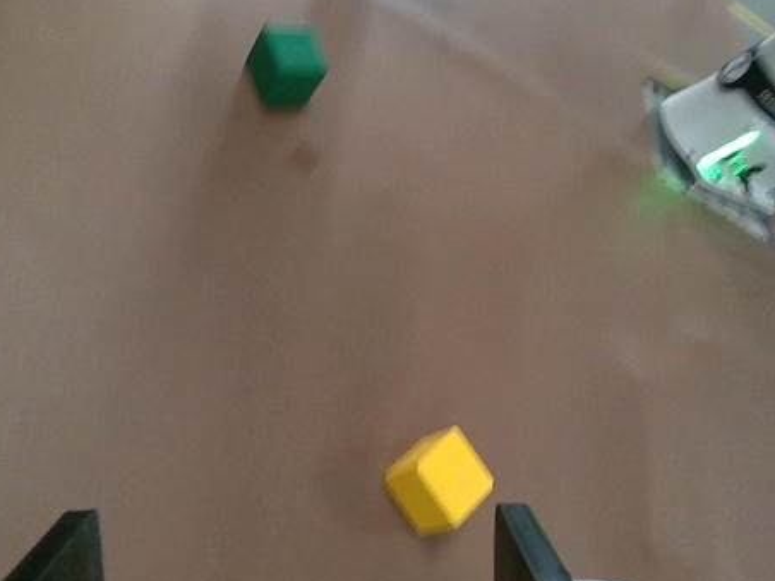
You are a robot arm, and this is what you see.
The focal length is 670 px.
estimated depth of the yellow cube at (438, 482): 0.47m
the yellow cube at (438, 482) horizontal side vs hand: right
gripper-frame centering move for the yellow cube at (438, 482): 0.08m to the right, 0.12m down
